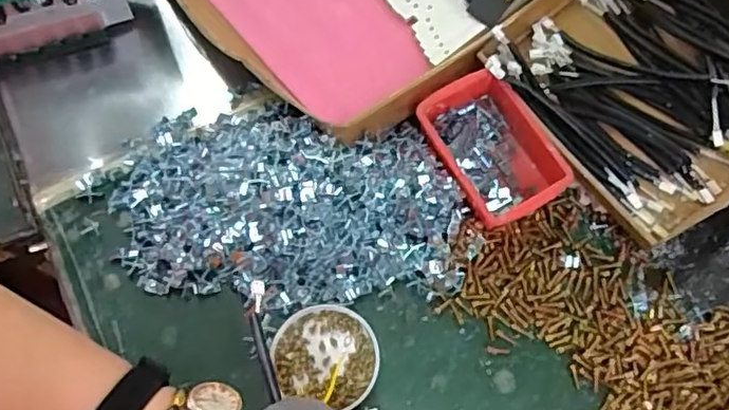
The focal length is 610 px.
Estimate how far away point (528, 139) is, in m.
0.61
